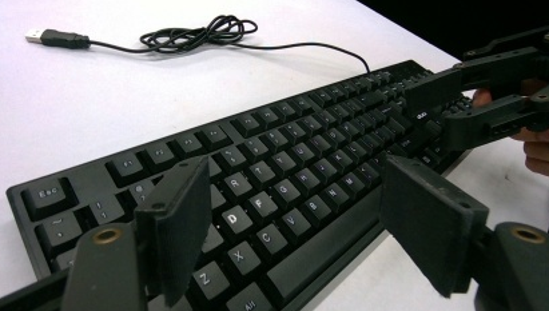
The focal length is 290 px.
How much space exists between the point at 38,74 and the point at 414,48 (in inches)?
19.75

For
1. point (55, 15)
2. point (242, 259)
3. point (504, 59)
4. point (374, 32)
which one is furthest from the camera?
point (374, 32)

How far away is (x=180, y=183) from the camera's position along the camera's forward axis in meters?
0.080

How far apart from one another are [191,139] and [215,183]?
0.034 m

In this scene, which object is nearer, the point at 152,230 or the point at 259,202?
the point at 152,230

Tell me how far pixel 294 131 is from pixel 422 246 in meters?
0.147

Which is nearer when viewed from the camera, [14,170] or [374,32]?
[14,170]

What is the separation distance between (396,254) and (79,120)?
0.236m

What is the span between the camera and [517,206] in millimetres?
264

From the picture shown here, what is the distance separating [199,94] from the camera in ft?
0.840

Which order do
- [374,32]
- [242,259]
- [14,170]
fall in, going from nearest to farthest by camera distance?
[242,259] < [14,170] < [374,32]

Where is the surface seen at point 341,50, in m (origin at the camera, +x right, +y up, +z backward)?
(0.078, 0.123, -0.337)

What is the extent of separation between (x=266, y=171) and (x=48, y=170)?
130 mm

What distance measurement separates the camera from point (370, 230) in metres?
0.183

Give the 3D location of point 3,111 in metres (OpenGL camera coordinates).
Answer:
(-0.180, 0.029, -0.191)

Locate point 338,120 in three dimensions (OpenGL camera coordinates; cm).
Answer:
(5.5, 3.0, -24.7)

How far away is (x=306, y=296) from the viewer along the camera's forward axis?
0.145 m

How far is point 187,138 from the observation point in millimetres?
185

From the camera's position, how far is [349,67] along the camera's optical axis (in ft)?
1.201

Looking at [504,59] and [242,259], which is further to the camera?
[504,59]

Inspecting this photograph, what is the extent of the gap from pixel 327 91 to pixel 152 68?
162 millimetres

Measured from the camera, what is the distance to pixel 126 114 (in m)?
0.217

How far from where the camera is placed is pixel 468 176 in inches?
10.83
